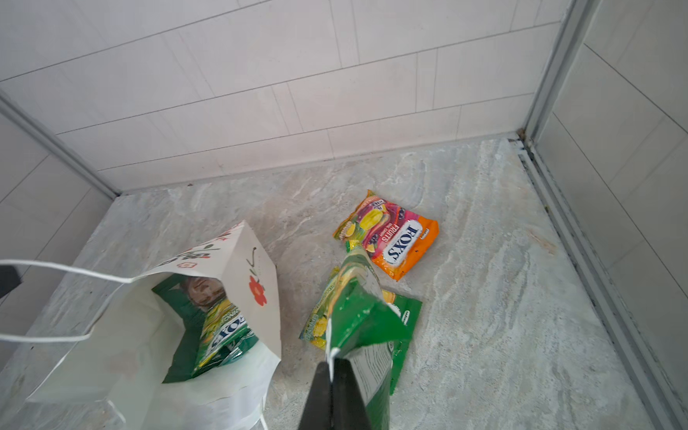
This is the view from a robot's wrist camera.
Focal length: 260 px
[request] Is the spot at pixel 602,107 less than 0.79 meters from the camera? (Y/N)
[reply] Y.
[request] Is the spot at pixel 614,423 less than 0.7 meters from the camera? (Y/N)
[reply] Y.
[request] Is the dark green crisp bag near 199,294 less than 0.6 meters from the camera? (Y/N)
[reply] Y.
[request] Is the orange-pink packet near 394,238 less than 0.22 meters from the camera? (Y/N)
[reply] N.
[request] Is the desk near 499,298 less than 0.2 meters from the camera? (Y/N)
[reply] N.
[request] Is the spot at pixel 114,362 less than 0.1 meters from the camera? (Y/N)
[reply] N.
